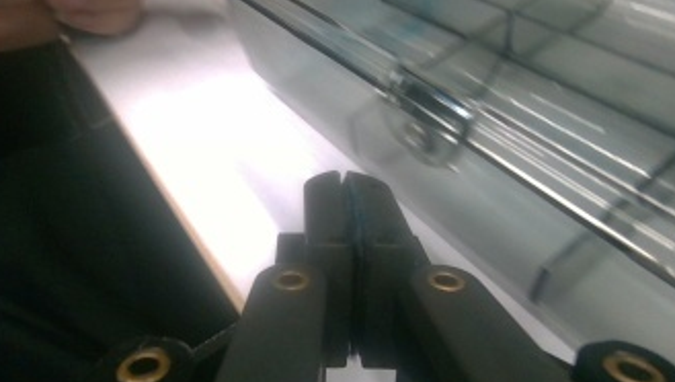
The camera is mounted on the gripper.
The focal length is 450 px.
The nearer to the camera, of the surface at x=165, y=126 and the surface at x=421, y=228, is the surface at x=421, y=228.
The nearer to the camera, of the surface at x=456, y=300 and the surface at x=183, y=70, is the surface at x=456, y=300.
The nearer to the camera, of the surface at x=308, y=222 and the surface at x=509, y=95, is the surface at x=308, y=222.
